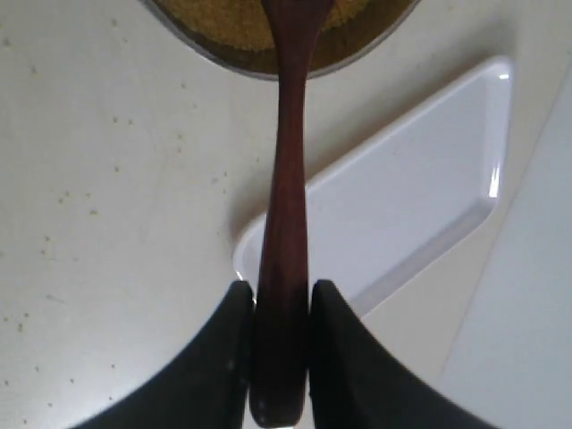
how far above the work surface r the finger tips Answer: Around 14 cm
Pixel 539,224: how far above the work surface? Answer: Around 3 cm
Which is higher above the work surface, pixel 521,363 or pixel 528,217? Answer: Pixel 521,363
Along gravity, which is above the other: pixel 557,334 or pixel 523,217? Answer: Pixel 557,334
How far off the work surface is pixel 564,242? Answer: Around 6 cm
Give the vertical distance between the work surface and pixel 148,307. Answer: Around 0 cm
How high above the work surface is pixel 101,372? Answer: Around 0 cm
